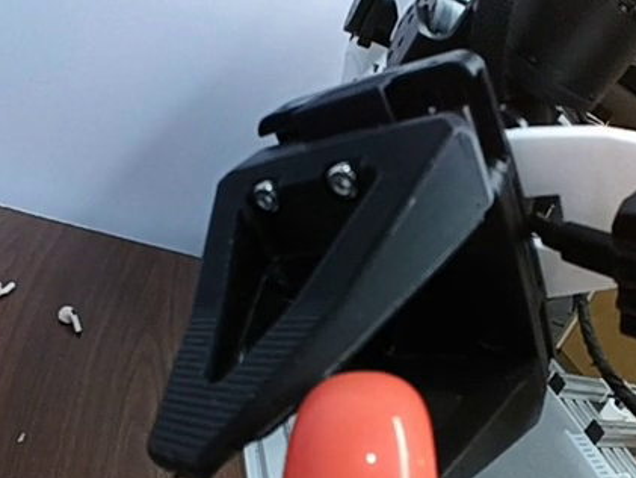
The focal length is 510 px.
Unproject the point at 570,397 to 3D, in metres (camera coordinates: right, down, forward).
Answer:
(0.397, 0.246, 0.706)

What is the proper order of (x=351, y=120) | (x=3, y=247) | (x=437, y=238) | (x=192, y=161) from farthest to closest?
(x=192, y=161)
(x=3, y=247)
(x=351, y=120)
(x=437, y=238)

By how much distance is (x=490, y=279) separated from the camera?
11.5cm

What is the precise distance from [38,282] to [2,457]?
238 millimetres

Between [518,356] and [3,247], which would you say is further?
[3,247]

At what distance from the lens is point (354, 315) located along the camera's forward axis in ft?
0.256

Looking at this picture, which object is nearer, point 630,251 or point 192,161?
point 630,251

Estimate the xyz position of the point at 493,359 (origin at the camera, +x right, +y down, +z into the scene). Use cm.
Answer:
(4.6, 3.1, 12.5)

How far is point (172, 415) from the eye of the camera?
75mm

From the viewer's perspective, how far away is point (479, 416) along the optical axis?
4.38 inches

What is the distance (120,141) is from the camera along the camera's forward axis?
660 millimetres

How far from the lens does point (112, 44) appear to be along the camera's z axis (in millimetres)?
603

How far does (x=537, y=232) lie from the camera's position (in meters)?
0.120

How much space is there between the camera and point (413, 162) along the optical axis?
0.088 meters

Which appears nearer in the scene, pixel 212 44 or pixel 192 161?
pixel 212 44

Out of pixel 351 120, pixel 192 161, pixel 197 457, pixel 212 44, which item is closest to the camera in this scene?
pixel 197 457

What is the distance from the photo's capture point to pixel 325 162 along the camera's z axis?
10.2cm

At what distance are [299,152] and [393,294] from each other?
1.62 inches

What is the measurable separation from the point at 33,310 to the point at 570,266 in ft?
1.605

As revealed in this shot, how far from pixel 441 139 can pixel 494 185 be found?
0.080 feet

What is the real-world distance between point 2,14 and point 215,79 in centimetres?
31.5

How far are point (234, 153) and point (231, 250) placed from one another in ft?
2.025

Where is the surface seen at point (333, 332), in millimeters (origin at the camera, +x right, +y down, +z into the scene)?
(2, 14, 77)
